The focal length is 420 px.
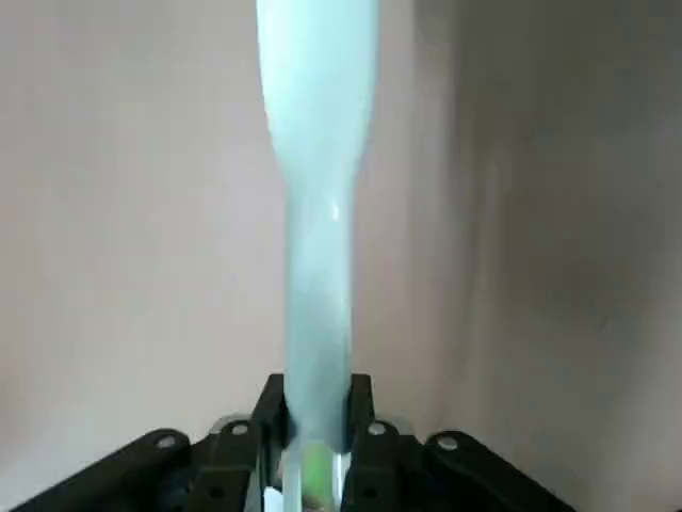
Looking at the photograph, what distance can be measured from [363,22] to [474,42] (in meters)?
0.201

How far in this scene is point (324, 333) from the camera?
14.5cm

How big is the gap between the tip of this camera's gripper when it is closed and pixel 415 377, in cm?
28.8

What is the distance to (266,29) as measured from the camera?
0.131 meters

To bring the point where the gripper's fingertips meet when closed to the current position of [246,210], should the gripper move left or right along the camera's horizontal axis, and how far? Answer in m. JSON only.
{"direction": "left", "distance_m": 0.079}

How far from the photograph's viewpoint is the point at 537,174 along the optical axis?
324 mm

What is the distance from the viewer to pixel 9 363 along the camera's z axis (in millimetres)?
508

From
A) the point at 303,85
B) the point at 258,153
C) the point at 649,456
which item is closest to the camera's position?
the point at 303,85

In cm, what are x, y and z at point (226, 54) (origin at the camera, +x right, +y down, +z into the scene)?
(-9.1, -16.1, 32.0)

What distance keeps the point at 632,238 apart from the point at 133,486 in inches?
14.89

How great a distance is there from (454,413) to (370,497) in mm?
393

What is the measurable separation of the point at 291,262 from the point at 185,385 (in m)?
0.397

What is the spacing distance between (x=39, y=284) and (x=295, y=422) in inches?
17.16

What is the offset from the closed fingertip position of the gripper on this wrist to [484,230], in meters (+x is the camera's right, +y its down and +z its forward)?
(0.128, -0.077, 0.193)

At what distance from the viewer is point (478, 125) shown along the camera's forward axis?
316mm

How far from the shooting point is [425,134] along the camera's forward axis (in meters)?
0.324

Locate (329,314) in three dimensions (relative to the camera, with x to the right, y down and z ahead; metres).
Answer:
(-0.005, 0.018, 0.145)

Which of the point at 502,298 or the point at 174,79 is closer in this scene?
the point at 174,79

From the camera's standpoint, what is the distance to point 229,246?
392 millimetres

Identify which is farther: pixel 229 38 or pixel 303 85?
pixel 229 38

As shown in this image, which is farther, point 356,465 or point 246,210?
point 246,210

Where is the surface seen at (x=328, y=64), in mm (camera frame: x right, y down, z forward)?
(-4, -62, 130)

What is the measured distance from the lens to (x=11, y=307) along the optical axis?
1.538ft

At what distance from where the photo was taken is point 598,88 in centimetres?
29.3

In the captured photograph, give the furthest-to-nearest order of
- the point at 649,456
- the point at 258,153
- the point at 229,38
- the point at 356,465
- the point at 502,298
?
the point at 649,456 → the point at 502,298 → the point at 258,153 → the point at 229,38 → the point at 356,465

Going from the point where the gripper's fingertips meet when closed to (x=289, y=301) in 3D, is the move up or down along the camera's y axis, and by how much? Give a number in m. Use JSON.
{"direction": "up", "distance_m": 0.037}

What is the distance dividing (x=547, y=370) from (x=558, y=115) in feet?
0.772
